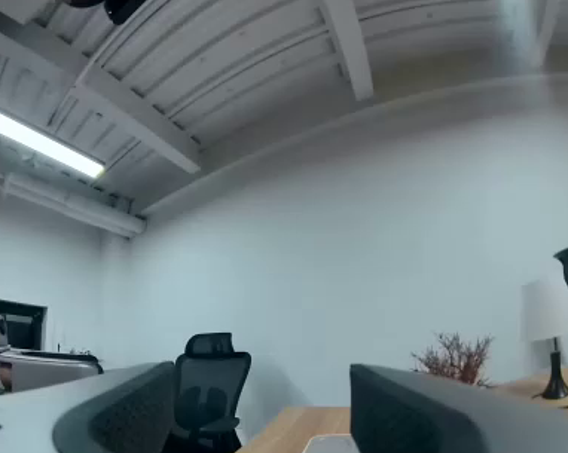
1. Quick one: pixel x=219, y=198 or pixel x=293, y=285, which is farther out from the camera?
It's pixel x=219, y=198.
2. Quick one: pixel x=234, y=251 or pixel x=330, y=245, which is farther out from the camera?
It's pixel x=234, y=251.
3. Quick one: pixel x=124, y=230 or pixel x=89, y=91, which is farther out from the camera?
It's pixel x=124, y=230.
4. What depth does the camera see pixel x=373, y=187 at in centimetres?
Its depth is about 149cm.
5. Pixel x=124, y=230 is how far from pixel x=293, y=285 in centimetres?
approx 236cm
